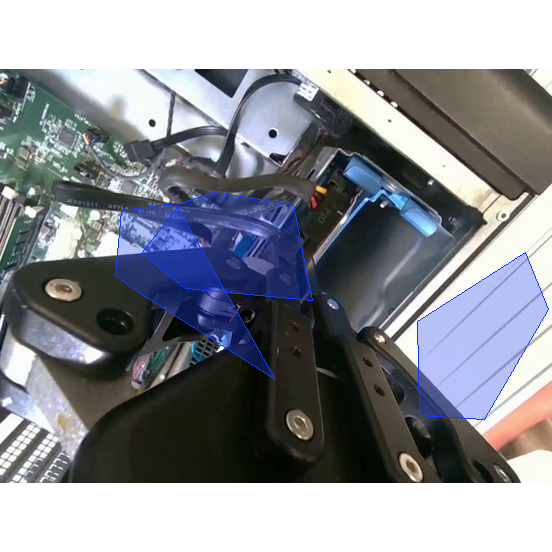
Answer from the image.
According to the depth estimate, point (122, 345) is 7 cm from the camera.
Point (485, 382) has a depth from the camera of 37 cm.
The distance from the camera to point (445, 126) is 13 cm.
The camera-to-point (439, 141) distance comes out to 13 cm.
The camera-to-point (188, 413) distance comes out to 6 cm.
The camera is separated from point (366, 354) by 9 cm.
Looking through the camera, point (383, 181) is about 15 cm away.
